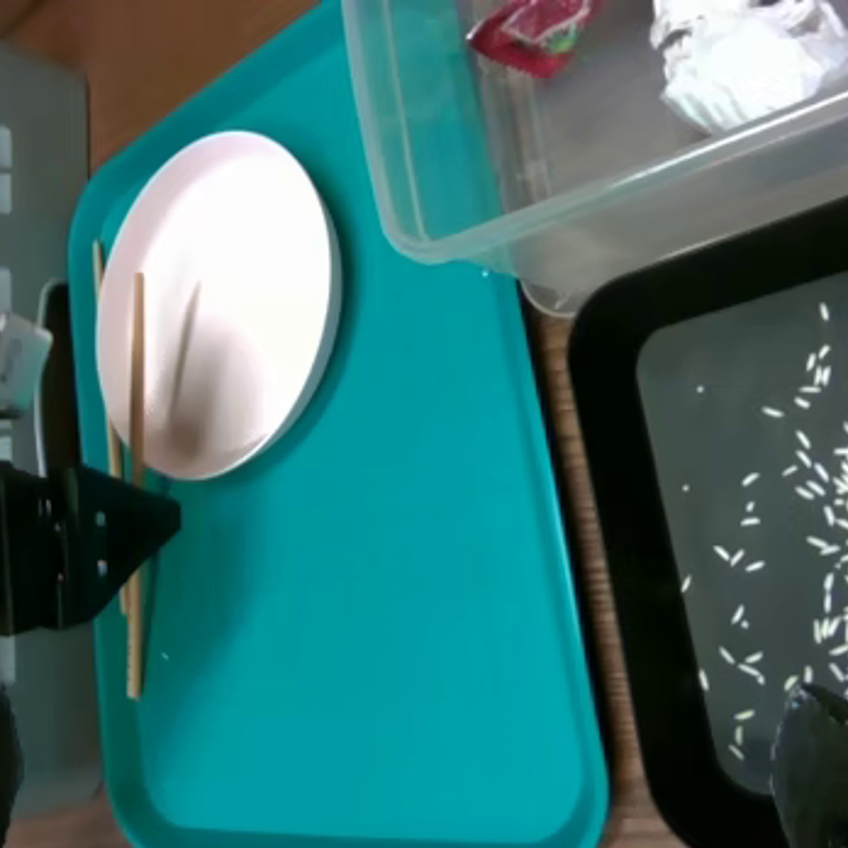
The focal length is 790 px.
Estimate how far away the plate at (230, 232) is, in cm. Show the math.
Actual size ≈ 18.4 cm
Opposite edges: (219, 135), (219, 473)
Apparent size = 473 - 135 = 338 px
Depth = focal length * actual size / apparent size = 790 * 18.4 / 338 = 43.0 cm
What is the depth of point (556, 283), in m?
0.269
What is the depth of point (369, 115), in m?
0.248
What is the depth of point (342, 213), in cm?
39.5
